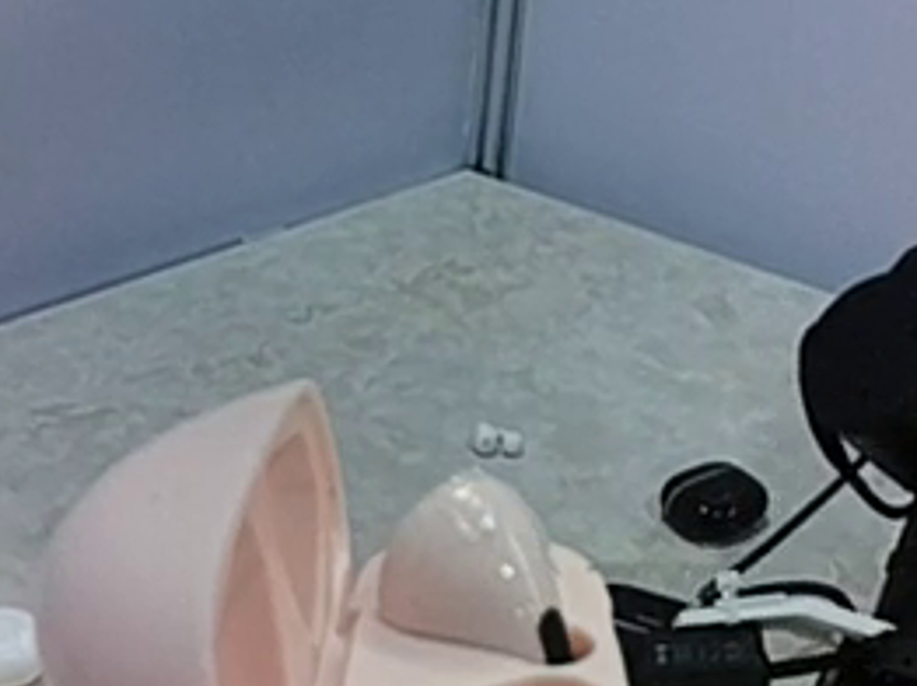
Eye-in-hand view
estimated 3D distance, the earbud located at column 467, row 575 to the pale pink charging case located at column 225, row 673	0.02 meters
